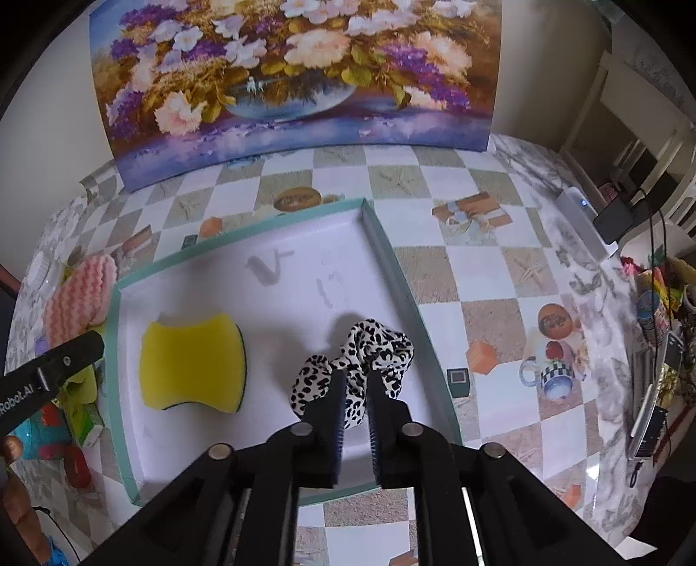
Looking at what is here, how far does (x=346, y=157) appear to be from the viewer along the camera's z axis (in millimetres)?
304

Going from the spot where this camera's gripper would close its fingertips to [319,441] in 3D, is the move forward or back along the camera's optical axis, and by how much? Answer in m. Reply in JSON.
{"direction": "back", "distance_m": 0.055}

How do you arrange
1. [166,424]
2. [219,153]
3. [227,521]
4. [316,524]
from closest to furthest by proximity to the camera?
[227,521] < [316,524] < [166,424] < [219,153]

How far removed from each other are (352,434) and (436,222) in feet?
0.718

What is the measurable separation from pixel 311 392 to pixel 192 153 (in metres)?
0.368

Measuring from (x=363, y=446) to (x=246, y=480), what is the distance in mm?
140

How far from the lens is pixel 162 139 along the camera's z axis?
0.259 m

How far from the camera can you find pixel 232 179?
0.296 metres

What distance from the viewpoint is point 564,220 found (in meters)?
0.275

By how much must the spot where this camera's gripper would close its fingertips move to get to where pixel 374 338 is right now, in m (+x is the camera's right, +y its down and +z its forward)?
(0.014, -0.014, 0.058)

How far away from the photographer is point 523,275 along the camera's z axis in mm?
241

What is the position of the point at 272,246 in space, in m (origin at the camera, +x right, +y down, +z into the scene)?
(-0.079, -0.059, 0.250)

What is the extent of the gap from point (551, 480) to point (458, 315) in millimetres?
195

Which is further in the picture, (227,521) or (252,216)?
(252,216)

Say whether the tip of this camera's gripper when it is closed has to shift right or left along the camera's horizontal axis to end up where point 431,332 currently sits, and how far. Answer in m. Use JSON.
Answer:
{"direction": "right", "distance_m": 0.065}

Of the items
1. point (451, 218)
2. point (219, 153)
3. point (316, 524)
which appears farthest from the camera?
point (219, 153)

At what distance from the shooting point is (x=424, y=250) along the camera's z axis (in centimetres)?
25.0

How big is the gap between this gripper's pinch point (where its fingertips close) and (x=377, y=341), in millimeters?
61

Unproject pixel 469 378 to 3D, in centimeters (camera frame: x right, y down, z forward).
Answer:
(9.7, 6.0, 20.3)

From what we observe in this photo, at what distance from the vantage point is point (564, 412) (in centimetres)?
18.6

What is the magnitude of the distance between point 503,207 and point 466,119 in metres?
0.140

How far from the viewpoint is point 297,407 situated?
6.48 inches

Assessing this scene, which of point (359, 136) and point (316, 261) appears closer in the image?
point (316, 261)

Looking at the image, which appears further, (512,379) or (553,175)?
(553,175)

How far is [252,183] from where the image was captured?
29.0cm

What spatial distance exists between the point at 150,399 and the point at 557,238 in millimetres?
471

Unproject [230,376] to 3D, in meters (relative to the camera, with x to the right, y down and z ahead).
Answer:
(-0.089, 0.051, 0.177)
